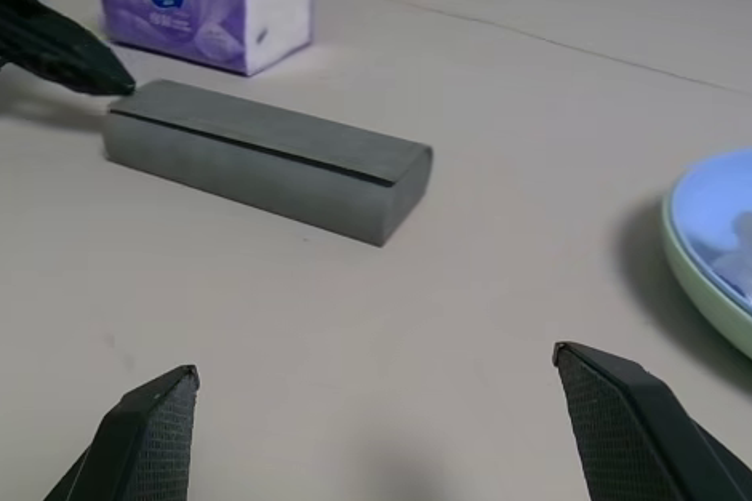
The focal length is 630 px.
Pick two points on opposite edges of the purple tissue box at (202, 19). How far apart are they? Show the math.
Actual size ≈ 14.9 cm
Opposite edges: (106, 19), (311, 19)
Apparent size = 311 − 106 = 205 px
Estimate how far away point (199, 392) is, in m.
0.227
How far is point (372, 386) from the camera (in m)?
0.239
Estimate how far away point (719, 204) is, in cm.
31.5
